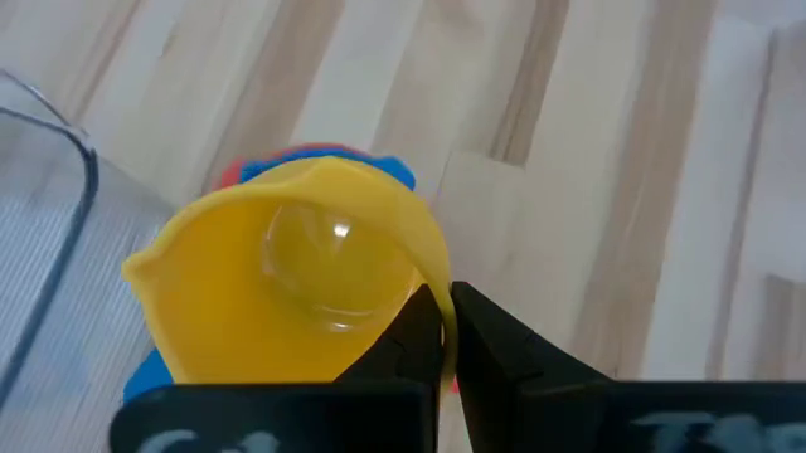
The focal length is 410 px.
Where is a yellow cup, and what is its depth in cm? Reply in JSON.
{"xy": [275, 277], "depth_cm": 14.5}
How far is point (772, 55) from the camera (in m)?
0.255
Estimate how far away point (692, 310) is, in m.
0.224
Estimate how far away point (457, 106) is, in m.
0.239
